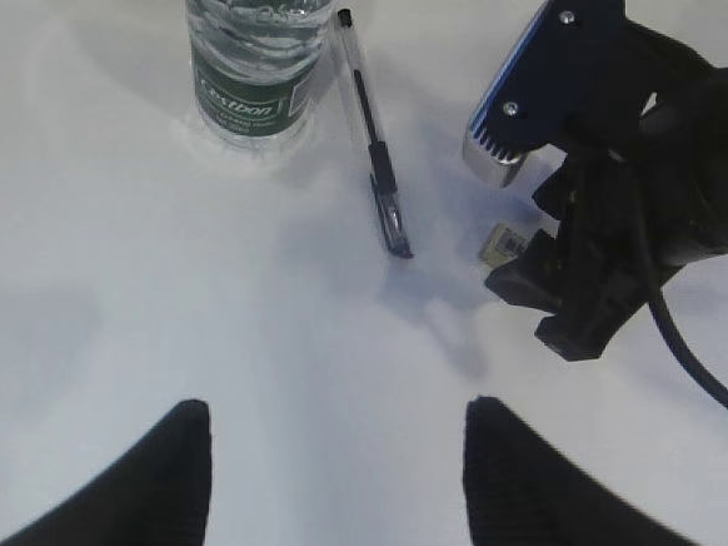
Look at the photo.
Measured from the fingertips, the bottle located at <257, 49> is 18 cm away.
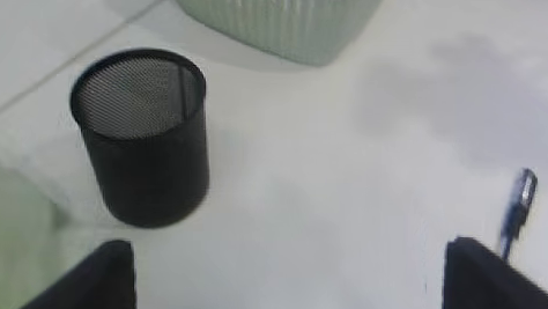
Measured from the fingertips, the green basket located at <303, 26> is 38 cm away.
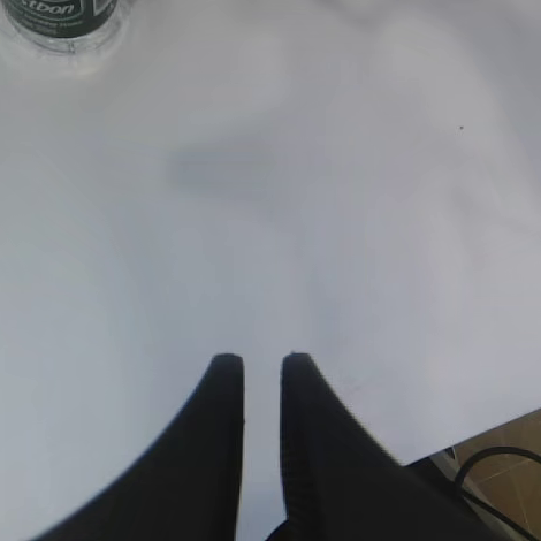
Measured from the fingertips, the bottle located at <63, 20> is 23 cm away.
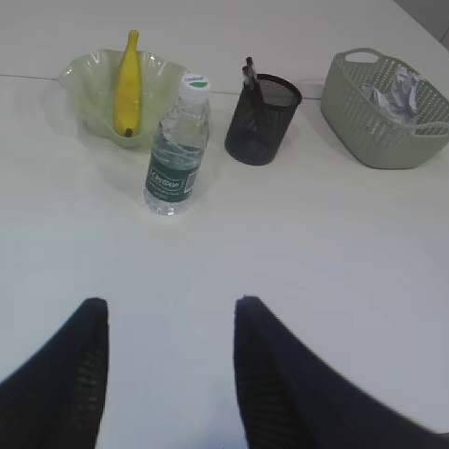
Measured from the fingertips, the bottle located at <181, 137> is 39 cm away.
